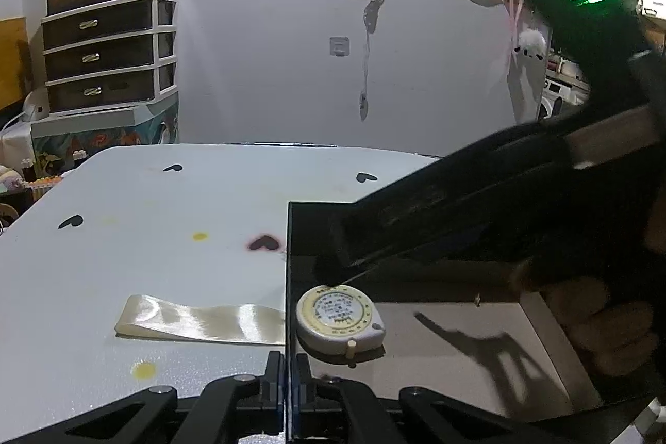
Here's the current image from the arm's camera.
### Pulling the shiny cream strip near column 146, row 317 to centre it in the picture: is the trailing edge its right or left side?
left

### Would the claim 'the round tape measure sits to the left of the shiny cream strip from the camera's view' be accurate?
no

